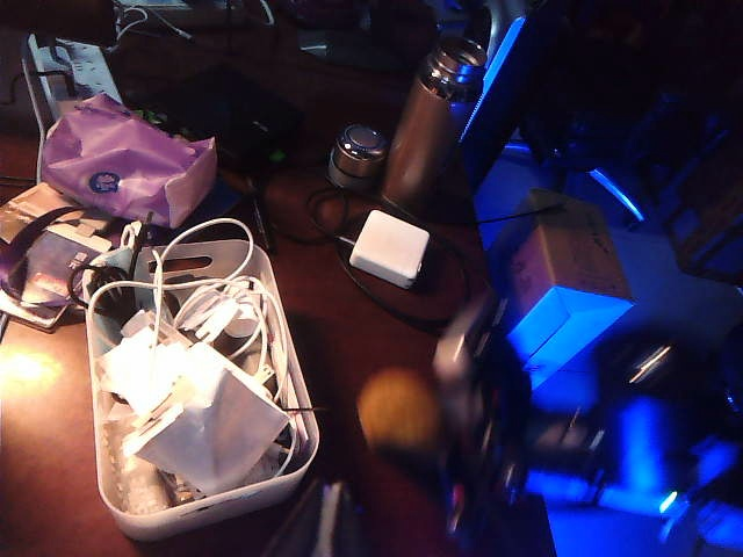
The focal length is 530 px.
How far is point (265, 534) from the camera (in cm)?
43.3
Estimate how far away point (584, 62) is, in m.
1.854
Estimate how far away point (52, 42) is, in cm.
62.2
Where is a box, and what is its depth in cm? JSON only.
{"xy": [563, 283], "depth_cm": 65.6}
